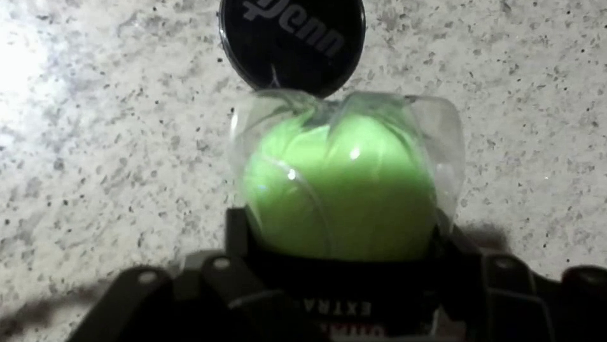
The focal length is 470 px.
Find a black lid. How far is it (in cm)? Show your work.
Pixel: (291, 10)
Edges: (219, 11), (364, 29)
Size in pixels = sqrt((364 - 219)**2 + (29 - 11)**2) = 146 px
True size ~ 7.7 cm
Distance = focal length * true size / size in pixels = 470 * 7.7 / 146 = 24.8 cm
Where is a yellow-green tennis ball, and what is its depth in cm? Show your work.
Pixel: (336, 182)
Edges: (243, 187), (433, 187)
Size in pixels = 433 - 243 = 190 px
True size ~ 6.0 cm
Distance = focal length * true size / size in pixels = 470 * 6.0 / 190 = 14.8 cm
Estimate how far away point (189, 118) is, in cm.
23.6
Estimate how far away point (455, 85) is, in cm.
27.1
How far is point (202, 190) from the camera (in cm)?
24.0
